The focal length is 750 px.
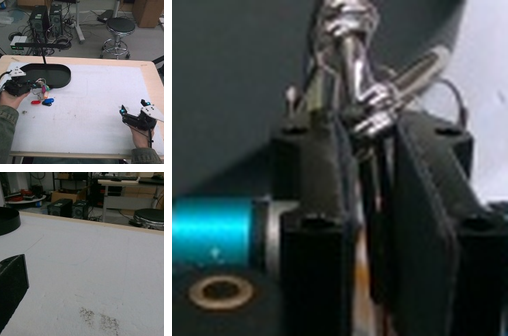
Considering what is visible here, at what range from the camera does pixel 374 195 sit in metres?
0.11

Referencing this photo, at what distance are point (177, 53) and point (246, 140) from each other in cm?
4.5

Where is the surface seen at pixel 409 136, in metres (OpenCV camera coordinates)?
(0.009, -0.004, 0.103)

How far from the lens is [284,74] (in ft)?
0.84

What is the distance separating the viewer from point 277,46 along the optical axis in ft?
0.86

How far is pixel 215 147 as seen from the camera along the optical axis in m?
0.24

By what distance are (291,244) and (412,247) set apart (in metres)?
0.02

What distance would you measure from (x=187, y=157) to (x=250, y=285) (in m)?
0.17

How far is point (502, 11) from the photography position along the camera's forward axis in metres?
0.28

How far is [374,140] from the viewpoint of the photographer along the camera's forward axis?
11.5 cm

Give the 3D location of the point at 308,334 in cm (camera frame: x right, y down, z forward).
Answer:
(-0.3, 1.8, 8.1)

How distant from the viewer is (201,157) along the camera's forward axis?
23.6cm

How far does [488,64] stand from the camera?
0.871 ft

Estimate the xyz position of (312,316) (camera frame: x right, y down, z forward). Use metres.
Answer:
(-0.003, 0.016, 0.081)

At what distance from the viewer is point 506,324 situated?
8.3 cm
